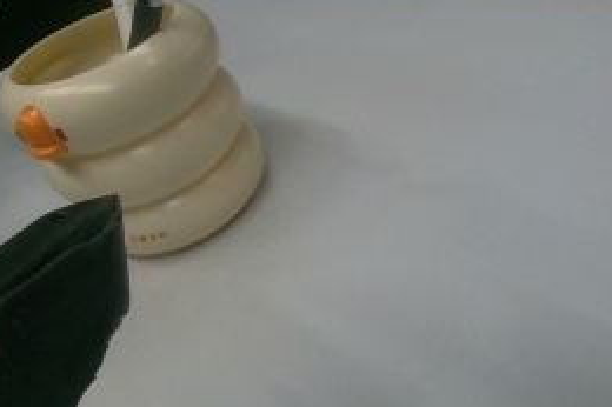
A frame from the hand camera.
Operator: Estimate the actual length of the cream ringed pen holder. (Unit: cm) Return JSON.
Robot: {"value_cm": 12.8}
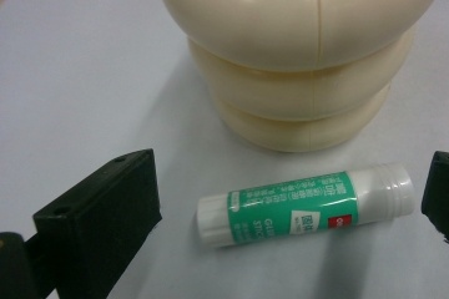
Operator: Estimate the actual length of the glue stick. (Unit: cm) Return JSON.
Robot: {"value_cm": 9.8}
